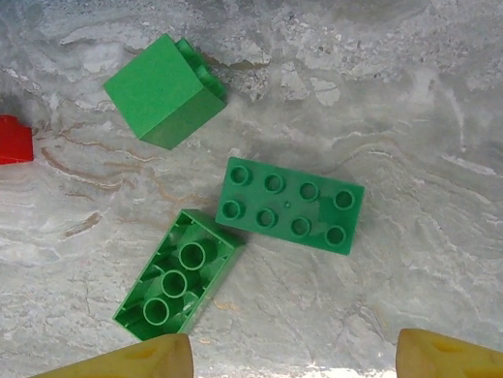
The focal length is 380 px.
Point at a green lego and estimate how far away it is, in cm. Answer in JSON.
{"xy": [165, 92], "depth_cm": 16.6}
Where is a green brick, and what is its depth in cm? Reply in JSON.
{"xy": [195, 255], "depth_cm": 18.1}
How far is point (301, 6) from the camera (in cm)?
18.9
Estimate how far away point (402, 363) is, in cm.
8.9
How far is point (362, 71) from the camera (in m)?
0.184
